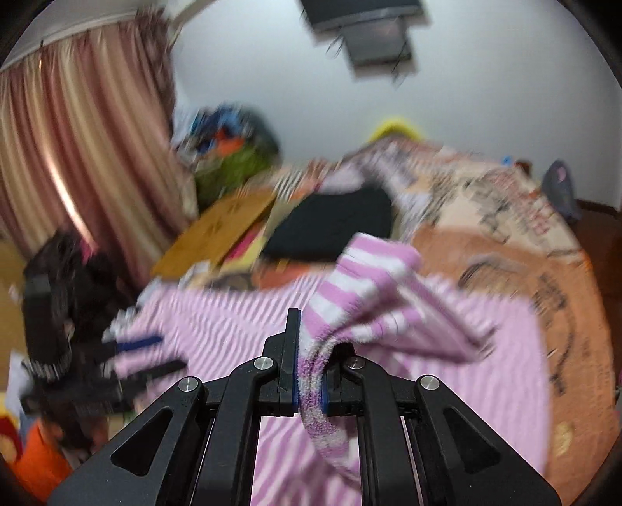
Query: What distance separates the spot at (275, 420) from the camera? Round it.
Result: 19 cm or so.
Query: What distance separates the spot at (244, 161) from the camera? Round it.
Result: 160 cm or so.
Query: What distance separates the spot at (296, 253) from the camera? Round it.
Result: 46 cm or so.
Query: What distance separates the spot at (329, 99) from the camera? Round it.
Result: 134 cm or so.
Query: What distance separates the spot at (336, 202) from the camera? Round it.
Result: 52 cm or so.
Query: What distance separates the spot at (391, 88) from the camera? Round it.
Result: 114 cm or so.
